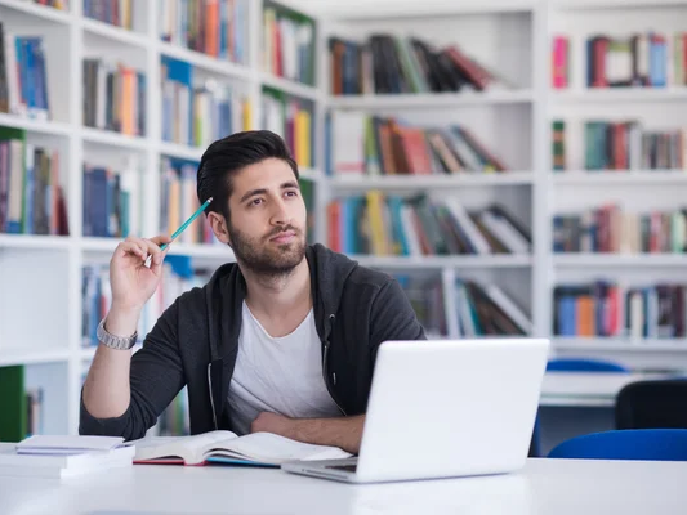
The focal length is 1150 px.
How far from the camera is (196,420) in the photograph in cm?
232

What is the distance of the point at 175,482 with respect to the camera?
5.16 feet

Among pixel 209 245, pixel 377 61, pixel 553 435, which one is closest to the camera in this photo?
pixel 553 435

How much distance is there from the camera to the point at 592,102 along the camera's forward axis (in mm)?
5549

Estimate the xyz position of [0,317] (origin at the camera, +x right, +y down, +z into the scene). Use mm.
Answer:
(-1130, 198, 3795)

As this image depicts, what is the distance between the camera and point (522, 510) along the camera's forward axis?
4.56 feet

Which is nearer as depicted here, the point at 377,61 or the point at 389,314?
the point at 389,314

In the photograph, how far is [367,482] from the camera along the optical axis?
1548 mm

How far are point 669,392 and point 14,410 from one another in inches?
79.5

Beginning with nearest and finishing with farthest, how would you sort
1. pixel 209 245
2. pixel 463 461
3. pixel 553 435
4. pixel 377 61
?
pixel 463 461 → pixel 553 435 → pixel 209 245 → pixel 377 61

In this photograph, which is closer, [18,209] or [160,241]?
[160,241]

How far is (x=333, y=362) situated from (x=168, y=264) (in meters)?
2.35

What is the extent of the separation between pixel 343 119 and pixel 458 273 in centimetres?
95

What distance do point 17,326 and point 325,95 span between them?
2.37 metres

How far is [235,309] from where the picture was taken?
2332 mm

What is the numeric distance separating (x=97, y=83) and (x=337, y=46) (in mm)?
1949

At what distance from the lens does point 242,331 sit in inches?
92.1

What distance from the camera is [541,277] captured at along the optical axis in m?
5.39

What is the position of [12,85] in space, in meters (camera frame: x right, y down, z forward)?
(-1.02, -0.53, 3.56)

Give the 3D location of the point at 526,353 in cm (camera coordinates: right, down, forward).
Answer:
(26, 14, 163)

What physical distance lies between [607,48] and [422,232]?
1225 millimetres

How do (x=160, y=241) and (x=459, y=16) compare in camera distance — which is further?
(x=459, y=16)

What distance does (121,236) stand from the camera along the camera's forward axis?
409cm
